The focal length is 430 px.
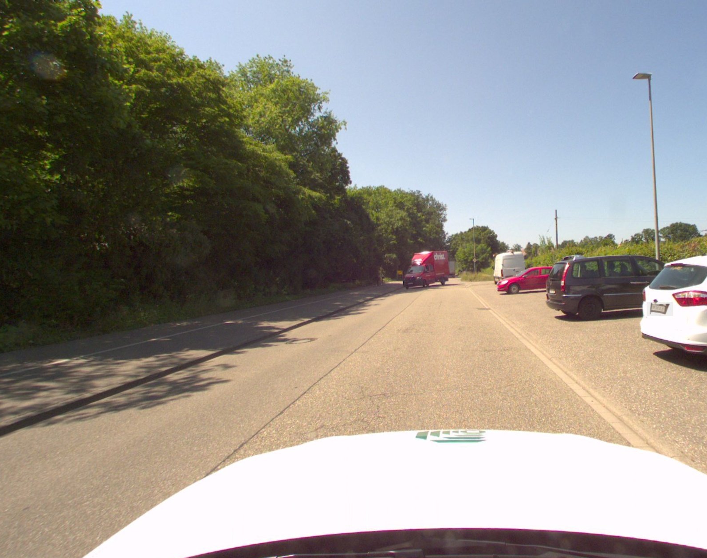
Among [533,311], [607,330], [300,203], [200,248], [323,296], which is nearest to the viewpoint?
[607,330]

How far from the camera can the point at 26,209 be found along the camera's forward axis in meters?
11.9

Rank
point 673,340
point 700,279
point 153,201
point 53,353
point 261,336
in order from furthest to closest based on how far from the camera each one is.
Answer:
point 153,201 → point 261,336 → point 53,353 → point 673,340 → point 700,279

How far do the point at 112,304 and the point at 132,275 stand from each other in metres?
2.50

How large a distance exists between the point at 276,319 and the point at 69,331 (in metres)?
5.66

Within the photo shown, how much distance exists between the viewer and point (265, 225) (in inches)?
971

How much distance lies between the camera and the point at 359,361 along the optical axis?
7581 mm

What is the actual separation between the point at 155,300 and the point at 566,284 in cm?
1540

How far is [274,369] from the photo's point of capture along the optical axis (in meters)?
7.86

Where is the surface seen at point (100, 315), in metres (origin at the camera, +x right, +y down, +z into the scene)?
(-7.27, 1.06, 14.82)

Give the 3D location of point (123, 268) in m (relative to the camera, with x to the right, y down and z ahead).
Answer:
(-7.59, -0.40, 16.84)

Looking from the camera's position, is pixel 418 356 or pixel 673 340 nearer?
pixel 673 340

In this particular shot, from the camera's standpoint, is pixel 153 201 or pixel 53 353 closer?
pixel 53 353

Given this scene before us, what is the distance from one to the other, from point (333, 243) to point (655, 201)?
2935 centimetres

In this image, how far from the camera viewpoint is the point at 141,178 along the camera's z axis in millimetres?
14260

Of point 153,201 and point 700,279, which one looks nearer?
point 700,279

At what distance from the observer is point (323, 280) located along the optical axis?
37.8 meters

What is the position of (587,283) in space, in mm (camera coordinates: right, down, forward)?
(6386, 133, 10702)

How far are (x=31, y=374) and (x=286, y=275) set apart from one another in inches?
758

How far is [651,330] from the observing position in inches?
228

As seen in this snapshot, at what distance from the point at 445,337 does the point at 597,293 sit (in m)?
4.72

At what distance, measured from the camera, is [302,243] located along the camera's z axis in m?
31.5

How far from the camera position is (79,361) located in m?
9.55
